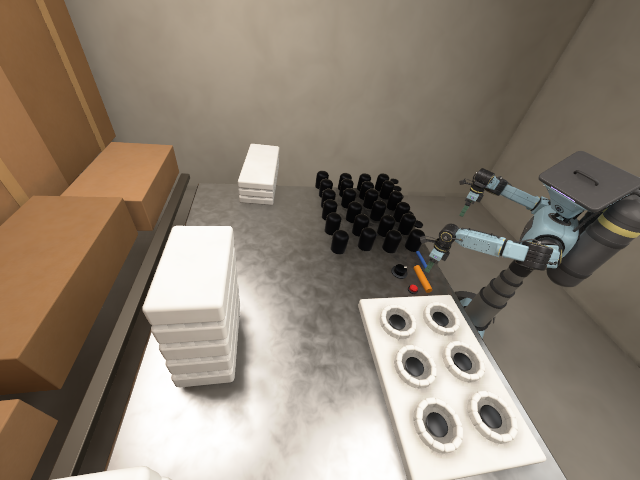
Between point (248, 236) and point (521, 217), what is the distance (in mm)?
3293

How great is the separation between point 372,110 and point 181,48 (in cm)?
185.4

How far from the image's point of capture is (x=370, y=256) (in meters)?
1.564

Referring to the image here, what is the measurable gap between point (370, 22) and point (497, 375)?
278.2cm

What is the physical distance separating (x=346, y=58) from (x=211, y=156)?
170.0cm

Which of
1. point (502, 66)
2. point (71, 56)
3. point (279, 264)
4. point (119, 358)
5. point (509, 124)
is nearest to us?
point (119, 358)

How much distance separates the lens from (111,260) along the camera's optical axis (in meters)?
1.318

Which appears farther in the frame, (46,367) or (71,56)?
(71,56)

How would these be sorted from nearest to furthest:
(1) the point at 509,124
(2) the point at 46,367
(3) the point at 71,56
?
1. (2) the point at 46,367
2. (3) the point at 71,56
3. (1) the point at 509,124

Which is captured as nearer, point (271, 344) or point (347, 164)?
point (271, 344)

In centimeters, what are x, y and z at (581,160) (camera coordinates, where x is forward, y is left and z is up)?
(120.9, -116.0, 35.3)

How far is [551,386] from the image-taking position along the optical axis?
201.9 centimetres

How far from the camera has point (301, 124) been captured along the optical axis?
9.528 ft

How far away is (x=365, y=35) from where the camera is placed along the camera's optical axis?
244.7cm

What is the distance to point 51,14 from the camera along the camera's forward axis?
1.698m

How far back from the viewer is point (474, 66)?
2.756 meters

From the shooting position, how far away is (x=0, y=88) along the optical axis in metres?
1.248

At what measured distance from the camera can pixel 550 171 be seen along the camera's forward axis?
125.1 cm

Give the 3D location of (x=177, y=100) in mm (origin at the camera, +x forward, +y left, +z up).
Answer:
(2585, 1351, 1322)

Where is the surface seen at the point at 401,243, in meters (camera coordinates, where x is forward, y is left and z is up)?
(1.683, -0.503, -0.022)

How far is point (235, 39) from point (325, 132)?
3.802ft

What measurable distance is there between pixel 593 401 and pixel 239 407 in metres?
2.557
